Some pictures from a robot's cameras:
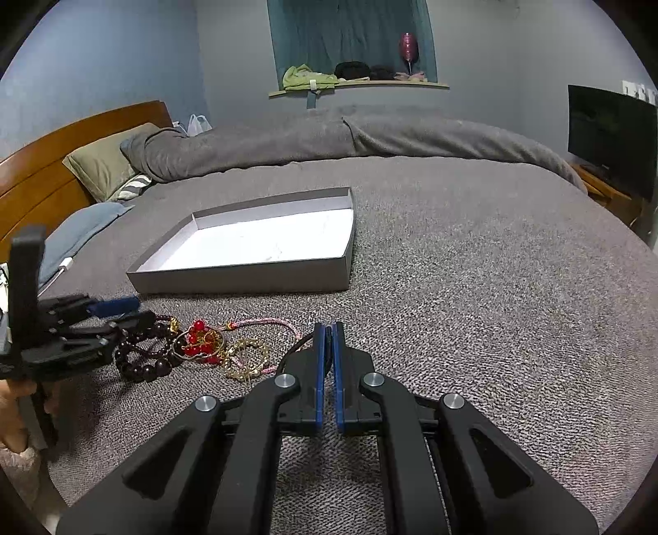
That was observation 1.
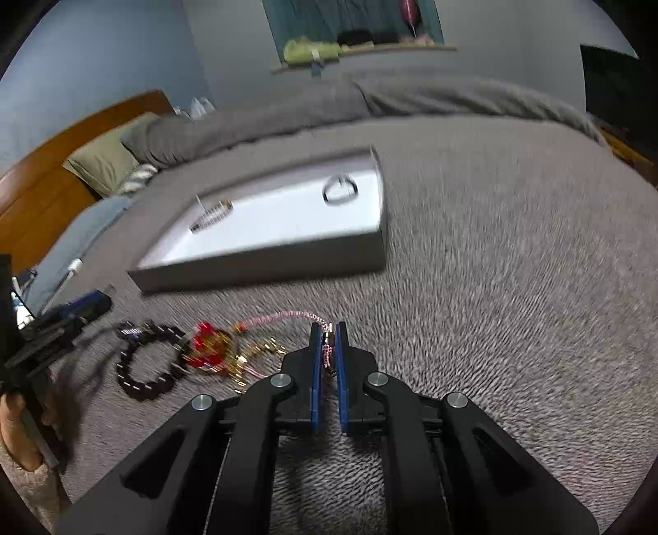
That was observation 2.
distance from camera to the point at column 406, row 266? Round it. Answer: ~7 in
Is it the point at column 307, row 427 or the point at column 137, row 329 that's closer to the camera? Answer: the point at column 307, row 427
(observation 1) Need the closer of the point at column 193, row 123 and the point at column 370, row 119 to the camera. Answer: the point at column 370, row 119
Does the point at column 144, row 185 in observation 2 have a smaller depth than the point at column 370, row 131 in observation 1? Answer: no
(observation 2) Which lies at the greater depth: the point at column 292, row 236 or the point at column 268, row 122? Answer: the point at column 268, row 122
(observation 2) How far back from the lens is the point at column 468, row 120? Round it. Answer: ~18 in
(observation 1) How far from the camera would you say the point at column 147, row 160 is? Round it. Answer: ~35 in
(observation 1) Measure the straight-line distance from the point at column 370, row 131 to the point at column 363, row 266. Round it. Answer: ~23 in
